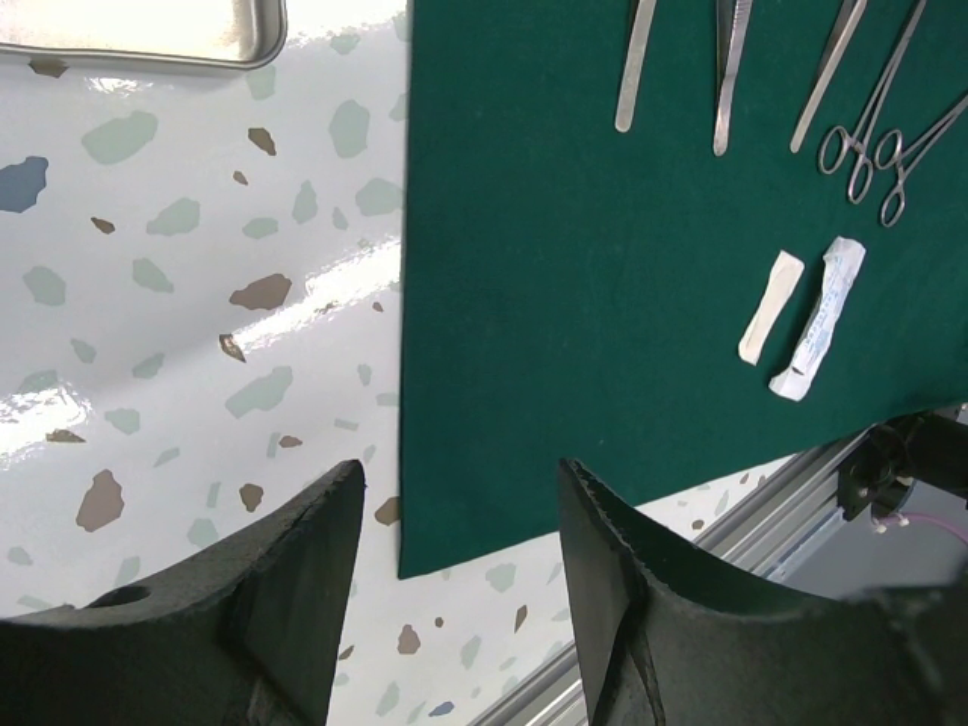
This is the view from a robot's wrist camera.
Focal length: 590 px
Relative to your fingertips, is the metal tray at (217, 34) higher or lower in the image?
higher
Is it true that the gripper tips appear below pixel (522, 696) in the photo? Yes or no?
no
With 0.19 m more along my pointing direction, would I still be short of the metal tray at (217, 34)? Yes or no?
no
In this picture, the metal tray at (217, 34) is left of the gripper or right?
left
